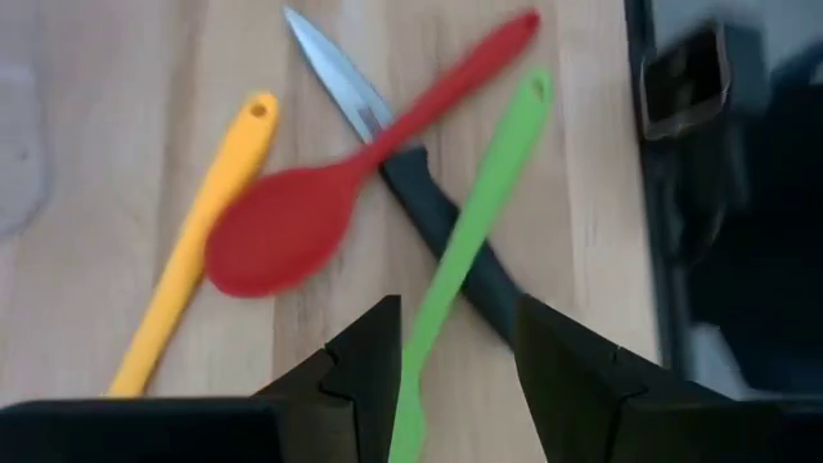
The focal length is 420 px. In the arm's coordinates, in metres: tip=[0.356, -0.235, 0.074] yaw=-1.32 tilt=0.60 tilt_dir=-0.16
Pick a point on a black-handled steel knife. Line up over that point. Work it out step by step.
Black-handled steel knife: pixel (493, 293)
Going straight down, the gripper lands at: (393, 312)
Offset right in the image ≈ 0.041 m
Offset up in the image ≈ 0.007 m
Image right, in the arm's axes = (cos(yaw), sin(yaw)) = (cos(-1.32), sin(-1.32)) = (0.248, -0.969)
Image up, in the arm's axes = (-sin(yaw), cos(yaw)) = (0.969, 0.248)
Move = offset right · image right + offset up · image up = 0.041 · (0.248, -0.969) + 0.007 · (0.969, 0.248) = (0.017, -0.038) m
New position = tip + move = (0.356, -0.235) + (0.017, -0.038) = (0.373, -0.273) m
Length of the move = √(0.017² + (-0.038)²) = 0.042 m
Lined up to begin with (within 0.02 m)? 0.042 ≥ 0.02, so no
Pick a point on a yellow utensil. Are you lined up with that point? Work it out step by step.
Yellow utensil: pixel (241, 154)
Going straight down, the gripper lands at: (393, 312)
Offset right in the image ≈ -0.065 m
Offset up in the image ≈ 0.063 m
Image right, in the arm's axes = (cos(yaw), sin(yaw)) = (cos(-1.32), sin(-1.32)) = (0.248, -0.969)
Image up, in the arm's axes = (-sin(yaw), cos(yaw)) = (0.969, 0.248)
Move = offset right · image right + offset up · image up = -0.065 · (0.248, -0.969) + 0.063 · (0.969, 0.248) = (0.045, 0.079) m
New position = tip + move = (0.356, -0.235) + (0.045, 0.079) = (0.401, -0.156) m
Length of the move = √(0.045² + 0.079²) = 0.091 m
Lined up (within 0.02 m)? 0.091 ≥ 0.02, so no
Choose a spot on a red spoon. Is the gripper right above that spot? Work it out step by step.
Red spoon: pixel (278, 230)
Going straight down, the gripper lands at: (393, 312)
Offset right in the image ≈ -0.048 m
Offset up in the image ≈ 0.030 m
Image right, in the arm's axes = (cos(yaw), sin(yaw)) = (cos(-1.32), sin(-1.32)) = (0.248, -0.969)
Image up, in the arm's axes = (-sin(yaw), cos(yaw)) = (0.969, 0.248)
Move = offset right · image right + offset up · image up = -0.048 · (0.248, -0.969) + 0.030 · (0.969, 0.248) = (0.017, 0.054) m
New position = tip + move = (0.356, -0.235) + (0.017, 0.054) = (0.373, -0.181) m
Length of the move = √(0.017² + 0.054²) = 0.057 m
Lined up (within 0.02 m)? 0.057 ≥ 0.02, so no
